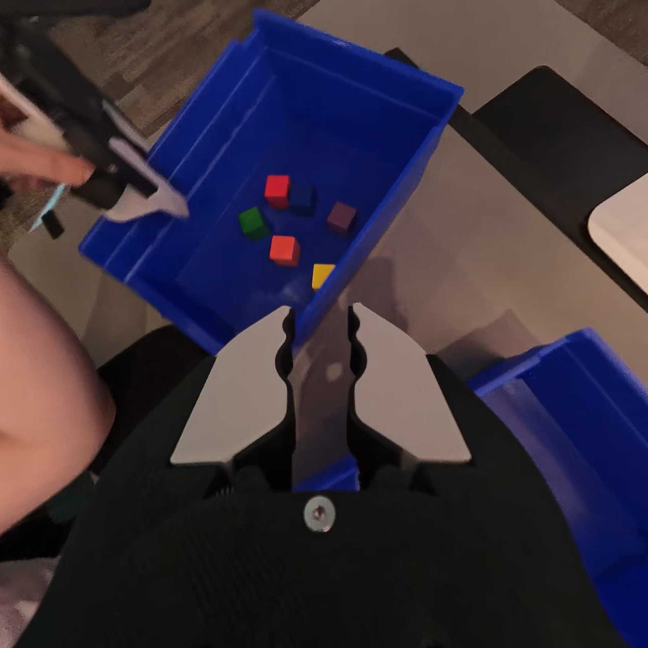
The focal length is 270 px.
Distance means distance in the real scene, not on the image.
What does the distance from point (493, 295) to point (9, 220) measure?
2.186m

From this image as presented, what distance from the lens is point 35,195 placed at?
55.35 inches

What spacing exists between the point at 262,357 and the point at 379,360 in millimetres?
40

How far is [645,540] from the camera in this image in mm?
224

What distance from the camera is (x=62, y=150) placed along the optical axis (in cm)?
19.1

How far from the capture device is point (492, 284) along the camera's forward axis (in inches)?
10.91

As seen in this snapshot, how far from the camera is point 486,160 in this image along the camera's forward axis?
11.73 inches

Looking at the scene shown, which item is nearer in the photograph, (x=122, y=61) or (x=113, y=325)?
(x=113, y=325)

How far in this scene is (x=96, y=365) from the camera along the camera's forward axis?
1.124 feet

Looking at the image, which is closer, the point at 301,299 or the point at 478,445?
the point at 478,445

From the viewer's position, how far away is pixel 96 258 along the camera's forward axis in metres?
0.256

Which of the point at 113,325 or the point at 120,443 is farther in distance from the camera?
the point at 113,325

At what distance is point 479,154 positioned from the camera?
300 millimetres

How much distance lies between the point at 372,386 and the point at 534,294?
0.273 metres

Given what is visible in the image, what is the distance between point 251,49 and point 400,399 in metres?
0.356

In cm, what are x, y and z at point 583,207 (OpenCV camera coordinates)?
(26.1, -11.7, 27.4)

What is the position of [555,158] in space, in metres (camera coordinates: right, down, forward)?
(0.243, -0.174, 0.286)

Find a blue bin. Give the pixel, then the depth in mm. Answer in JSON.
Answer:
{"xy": [350, 115], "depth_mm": 285}
